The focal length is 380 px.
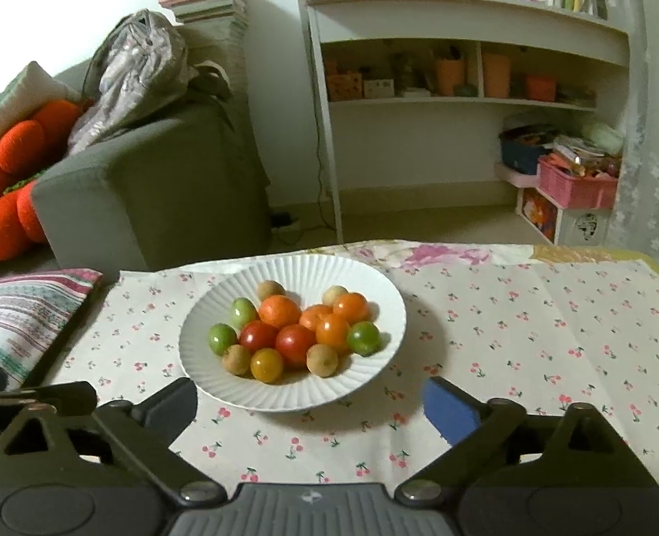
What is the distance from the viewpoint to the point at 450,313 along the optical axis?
0.389 meters

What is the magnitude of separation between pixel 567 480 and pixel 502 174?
1418 millimetres

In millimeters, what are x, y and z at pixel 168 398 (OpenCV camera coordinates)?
(-46, 37, 96)

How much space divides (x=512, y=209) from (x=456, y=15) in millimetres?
844

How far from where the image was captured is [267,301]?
361 millimetres

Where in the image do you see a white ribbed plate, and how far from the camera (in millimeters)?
(364, 279), 387 millimeters

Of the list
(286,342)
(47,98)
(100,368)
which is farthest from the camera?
(47,98)

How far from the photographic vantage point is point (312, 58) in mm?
1056

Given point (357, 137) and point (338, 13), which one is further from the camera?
point (357, 137)

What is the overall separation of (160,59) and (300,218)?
0.805 meters

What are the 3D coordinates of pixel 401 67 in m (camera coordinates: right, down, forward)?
(0.238, -0.650, 1.076)

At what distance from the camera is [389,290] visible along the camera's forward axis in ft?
1.178

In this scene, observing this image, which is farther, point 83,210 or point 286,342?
point 83,210

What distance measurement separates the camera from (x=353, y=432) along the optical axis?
10.90 inches

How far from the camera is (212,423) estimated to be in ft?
0.968

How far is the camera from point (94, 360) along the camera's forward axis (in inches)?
14.69

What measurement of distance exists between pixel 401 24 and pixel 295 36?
456 millimetres

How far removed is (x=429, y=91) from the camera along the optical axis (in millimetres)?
1031

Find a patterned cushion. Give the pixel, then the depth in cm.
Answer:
(6, 319), 35.1 cm
